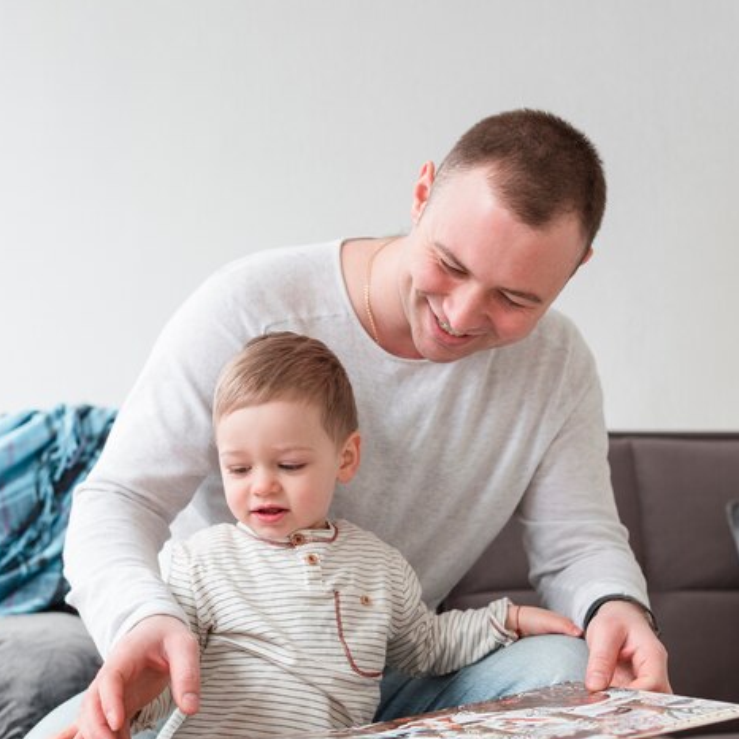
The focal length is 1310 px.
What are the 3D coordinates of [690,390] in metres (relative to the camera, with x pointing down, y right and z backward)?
(0.04, 0.63, -2.57)

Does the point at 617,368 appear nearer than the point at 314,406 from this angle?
No

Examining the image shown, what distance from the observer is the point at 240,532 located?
4.51ft

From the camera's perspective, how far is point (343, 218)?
2.51m

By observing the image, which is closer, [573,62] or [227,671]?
[227,671]

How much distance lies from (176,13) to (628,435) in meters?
1.16

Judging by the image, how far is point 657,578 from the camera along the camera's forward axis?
2170 millimetres

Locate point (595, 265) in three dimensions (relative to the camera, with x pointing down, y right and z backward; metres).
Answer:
(-0.20, 0.44, -2.57)

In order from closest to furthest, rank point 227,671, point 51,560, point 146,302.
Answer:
1. point 227,671
2. point 51,560
3. point 146,302

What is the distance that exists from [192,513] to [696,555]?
100 cm

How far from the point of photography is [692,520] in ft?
7.25

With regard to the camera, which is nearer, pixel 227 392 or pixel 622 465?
pixel 227 392

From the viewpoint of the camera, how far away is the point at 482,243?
1336 millimetres

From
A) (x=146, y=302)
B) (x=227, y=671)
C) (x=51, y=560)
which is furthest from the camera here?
(x=146, y=302)

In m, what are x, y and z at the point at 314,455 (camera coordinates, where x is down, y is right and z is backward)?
(0.09, -0.06, -1.34)

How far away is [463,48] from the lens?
2.57m

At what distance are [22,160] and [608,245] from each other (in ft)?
3.71

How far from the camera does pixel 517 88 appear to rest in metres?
2.57

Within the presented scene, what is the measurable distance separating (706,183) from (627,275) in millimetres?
249

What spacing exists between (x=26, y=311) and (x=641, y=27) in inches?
52.0

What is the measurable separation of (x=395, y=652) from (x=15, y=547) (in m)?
0.77

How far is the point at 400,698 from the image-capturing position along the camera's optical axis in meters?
1.46

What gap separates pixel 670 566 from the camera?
2.18 metres
